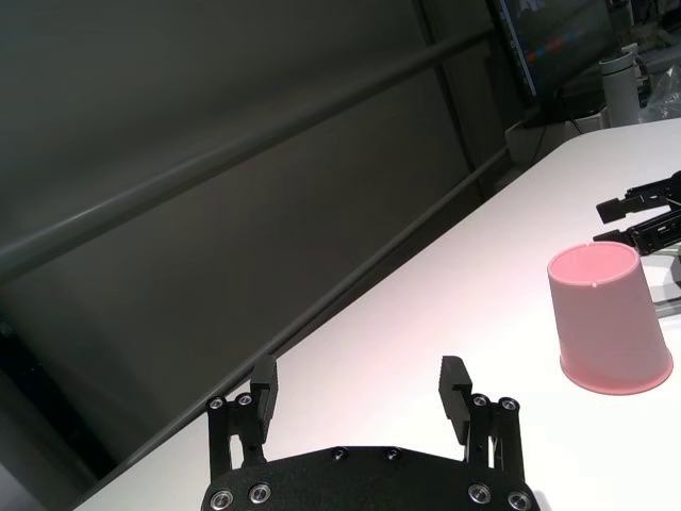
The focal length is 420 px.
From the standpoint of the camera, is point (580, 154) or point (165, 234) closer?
point (580, 154)

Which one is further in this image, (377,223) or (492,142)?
(492,142)

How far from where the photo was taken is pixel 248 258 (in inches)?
37.89

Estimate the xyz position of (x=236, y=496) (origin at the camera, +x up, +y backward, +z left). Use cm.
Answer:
(-5.8, -9.9, 2.4)

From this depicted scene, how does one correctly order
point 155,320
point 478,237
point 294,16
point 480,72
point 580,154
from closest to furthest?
point 478,237
point 580,154
point 155,320
point 294,16
point 480,72

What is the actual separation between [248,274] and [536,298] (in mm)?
694

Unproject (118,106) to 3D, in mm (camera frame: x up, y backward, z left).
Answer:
(289, -808, 427)

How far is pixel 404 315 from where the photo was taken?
46.1 centimetres

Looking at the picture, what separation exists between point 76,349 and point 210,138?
1.650ft

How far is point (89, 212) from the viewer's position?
0.584 m

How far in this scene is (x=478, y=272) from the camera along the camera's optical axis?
1.570 ft

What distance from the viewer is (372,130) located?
3.932ft

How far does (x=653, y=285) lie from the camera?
1.124 feet

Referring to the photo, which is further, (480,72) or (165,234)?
(480,72)

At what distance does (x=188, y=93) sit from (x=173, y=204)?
0.811 feet

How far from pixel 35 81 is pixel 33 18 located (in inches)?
4.23

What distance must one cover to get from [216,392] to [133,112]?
1.863 ft

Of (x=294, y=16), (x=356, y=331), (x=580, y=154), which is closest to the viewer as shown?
(x=356, y=331)

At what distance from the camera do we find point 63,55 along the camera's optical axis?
75.0 cm

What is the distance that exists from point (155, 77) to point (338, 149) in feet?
1.556

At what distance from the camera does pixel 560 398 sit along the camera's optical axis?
284 mm

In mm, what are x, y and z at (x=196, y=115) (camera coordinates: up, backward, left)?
(303, -902, 305)

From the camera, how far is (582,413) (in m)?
0.268
